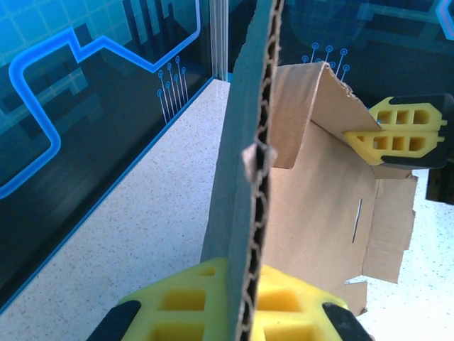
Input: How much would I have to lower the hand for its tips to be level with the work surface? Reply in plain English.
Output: I'd estimate 0.370 m.
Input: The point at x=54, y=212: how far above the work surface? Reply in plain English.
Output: It's 0.054 m up.
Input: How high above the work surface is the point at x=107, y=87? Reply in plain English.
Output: It's 0.180 m up.
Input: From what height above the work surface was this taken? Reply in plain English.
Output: The camera is at 0.463 m.
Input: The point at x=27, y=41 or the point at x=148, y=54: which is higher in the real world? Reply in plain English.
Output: The point at x=27, y=41 is higher.
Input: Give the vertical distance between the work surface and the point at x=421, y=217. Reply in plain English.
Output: Its height is 0.000 m.
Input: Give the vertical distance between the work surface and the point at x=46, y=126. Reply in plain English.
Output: It's 0.189 m up.
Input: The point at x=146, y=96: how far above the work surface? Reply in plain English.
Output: Its height is 0.104 m.
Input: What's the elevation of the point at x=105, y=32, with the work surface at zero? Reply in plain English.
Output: Its height is 0.264 m.
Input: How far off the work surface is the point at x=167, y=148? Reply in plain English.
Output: It's 0.000 m up.
